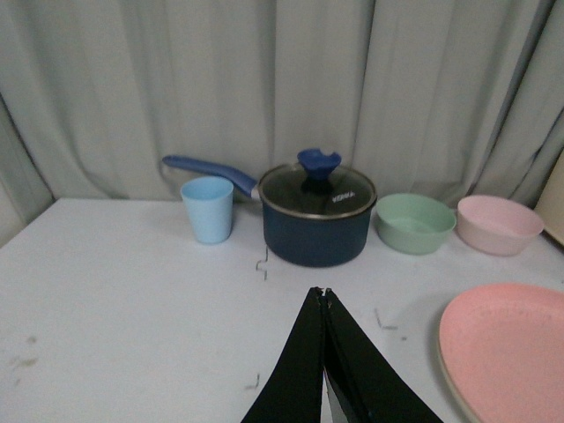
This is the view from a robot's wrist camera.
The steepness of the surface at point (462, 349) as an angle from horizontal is 23°.
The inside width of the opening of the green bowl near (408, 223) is 0.11 m.
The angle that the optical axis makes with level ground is 32°.
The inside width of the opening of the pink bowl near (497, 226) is 0.11 m.
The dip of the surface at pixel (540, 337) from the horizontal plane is 1°.
